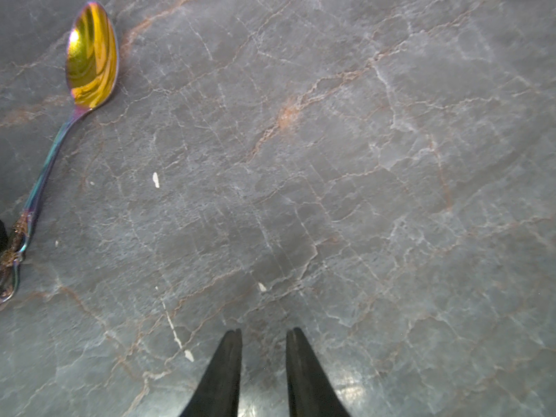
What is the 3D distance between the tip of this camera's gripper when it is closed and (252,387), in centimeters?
4.0

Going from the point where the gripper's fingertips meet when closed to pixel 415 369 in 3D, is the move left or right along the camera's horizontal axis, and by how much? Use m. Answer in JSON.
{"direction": "right", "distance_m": 0.074}

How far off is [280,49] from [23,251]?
187 mm

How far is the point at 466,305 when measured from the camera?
0.128 m

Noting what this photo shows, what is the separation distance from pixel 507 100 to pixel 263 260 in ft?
0.564

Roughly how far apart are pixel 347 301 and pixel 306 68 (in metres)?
0.130

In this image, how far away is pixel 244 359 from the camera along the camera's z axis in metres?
0.119

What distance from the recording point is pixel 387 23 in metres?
0.155

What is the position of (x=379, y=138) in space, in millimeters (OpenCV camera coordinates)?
(60, -39, 142)

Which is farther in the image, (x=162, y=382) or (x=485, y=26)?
(x=485, y=26)

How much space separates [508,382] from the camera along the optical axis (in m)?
0.123

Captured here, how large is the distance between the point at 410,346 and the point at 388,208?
0.067 m

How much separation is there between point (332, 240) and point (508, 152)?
11.5cm

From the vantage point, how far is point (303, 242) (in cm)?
13.0

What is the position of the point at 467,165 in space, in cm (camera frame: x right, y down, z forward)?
(10.8, -2.3, 14.1)

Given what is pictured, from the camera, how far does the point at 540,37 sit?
0.518 feet

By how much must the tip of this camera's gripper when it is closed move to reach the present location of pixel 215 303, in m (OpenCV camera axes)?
(-0.028, -0.003, 0.027)

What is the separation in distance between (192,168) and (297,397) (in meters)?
0.113

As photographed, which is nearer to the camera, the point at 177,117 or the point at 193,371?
the point at 193,371

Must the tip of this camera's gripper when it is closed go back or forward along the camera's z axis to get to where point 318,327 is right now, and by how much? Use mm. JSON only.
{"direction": "forward", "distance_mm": 28}

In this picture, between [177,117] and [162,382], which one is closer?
[162,382]

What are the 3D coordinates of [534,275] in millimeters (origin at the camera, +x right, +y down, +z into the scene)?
(136, 33, 133)

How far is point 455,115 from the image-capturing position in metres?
0.146

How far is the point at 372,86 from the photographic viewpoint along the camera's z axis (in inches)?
5.80

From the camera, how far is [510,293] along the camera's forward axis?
13.1 cm
